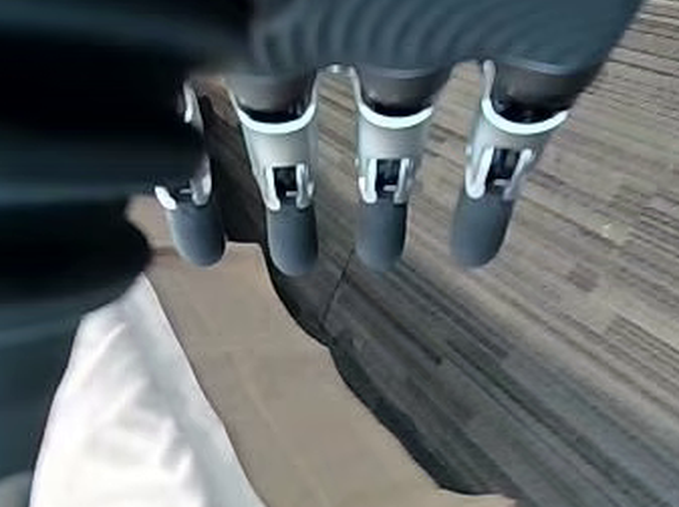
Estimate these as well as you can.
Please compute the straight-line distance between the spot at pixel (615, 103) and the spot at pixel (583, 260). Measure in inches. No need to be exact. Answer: 7 in
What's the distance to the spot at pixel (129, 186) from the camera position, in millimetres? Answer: 65 mm
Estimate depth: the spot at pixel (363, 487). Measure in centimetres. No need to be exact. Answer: 52 cm
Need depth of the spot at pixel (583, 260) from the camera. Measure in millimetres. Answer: 784 mm
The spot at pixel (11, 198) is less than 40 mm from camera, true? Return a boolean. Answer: False
